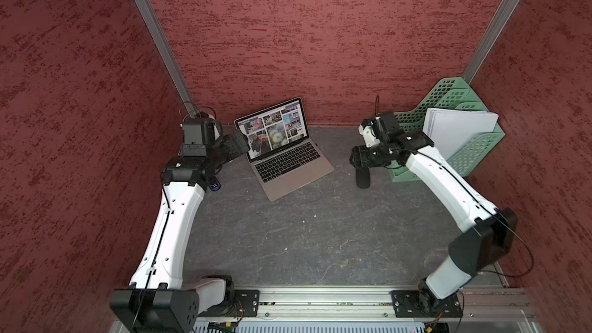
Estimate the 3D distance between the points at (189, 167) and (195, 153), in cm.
5.7
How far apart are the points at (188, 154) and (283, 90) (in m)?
0.652
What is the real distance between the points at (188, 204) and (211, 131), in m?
0.175
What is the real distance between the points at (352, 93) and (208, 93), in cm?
64.7
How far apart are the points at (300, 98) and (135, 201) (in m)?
0.710
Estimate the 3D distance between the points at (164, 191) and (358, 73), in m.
0.837
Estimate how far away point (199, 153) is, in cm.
53.8
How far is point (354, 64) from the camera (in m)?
1.006
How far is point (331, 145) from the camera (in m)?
1.149
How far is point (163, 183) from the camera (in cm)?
47.4
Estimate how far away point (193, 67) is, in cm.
101.7
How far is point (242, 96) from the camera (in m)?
1.134
